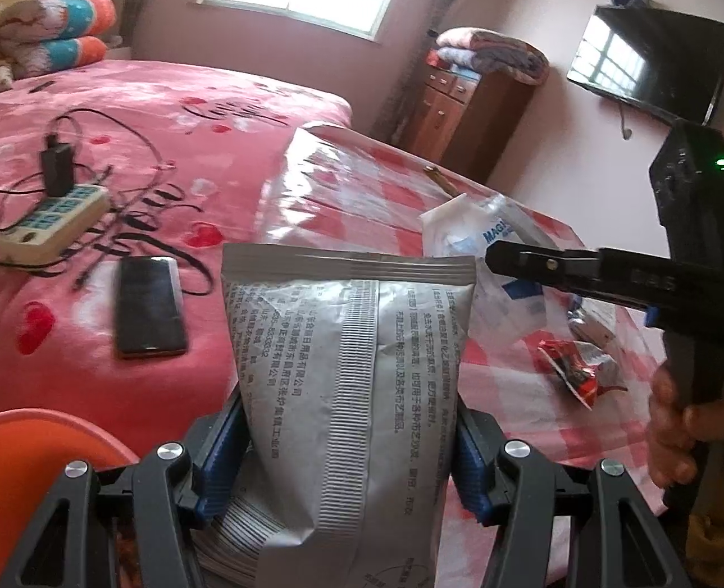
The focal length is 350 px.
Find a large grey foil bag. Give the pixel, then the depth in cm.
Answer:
(349,406), 8.7 cm

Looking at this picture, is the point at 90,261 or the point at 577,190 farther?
the point at 577,190

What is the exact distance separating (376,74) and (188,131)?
7.087ft

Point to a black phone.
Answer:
(150, 308)

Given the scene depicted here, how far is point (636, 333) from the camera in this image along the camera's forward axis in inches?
17.24

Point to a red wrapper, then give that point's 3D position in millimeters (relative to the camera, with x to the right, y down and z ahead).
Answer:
[577, 369], at (193, 67, 259)

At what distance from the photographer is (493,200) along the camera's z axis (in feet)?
1.47

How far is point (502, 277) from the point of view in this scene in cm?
18.0

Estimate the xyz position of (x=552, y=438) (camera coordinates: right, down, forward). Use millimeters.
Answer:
(145, 107, 214)

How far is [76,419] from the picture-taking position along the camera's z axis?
155 millimetres

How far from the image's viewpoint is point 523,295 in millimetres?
181

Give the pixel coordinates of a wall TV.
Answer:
(650,66)

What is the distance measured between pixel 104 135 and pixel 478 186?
0.76m

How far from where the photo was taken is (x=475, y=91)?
1.39 meters

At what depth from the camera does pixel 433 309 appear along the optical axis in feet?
0.34

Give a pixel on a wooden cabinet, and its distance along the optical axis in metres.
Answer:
(461, 108), 1.490 metres

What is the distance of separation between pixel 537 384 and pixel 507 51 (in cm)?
163.8

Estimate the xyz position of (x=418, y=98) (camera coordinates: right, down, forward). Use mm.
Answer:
(414, -1383, 2147)

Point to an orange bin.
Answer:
(7, 468)

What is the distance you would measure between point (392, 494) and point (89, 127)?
85.8 cm

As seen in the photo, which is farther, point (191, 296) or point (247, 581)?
point (191, 296)

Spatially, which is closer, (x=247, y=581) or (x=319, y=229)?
(x=247, y=581)

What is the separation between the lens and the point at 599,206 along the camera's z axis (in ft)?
3.19
